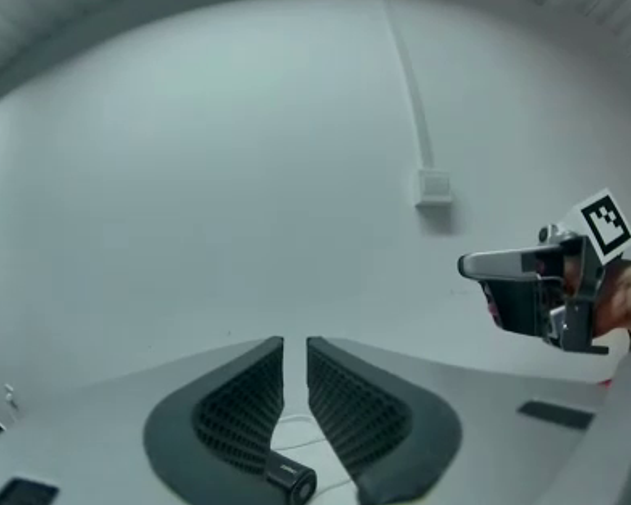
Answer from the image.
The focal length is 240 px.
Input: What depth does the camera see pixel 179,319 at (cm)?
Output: It's about 59.9 cm away.
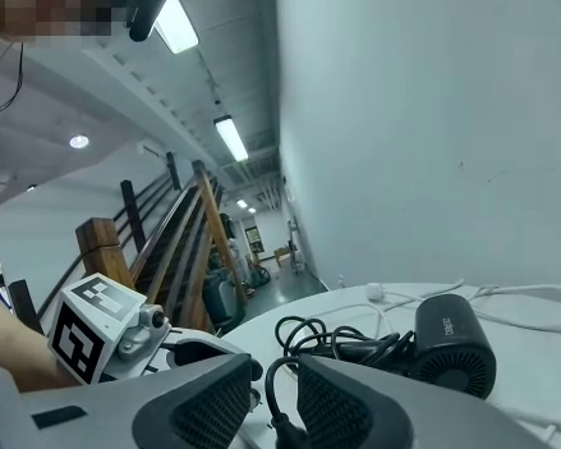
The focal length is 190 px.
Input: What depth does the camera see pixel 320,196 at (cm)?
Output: It's about 156.4 cm away.
